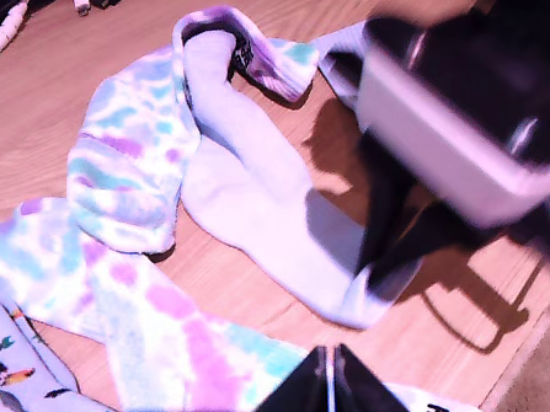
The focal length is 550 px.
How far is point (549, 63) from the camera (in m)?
0.20
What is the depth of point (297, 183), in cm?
35.8
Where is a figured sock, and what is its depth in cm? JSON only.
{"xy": [249, 192], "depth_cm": 35.5}
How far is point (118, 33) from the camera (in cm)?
43.9
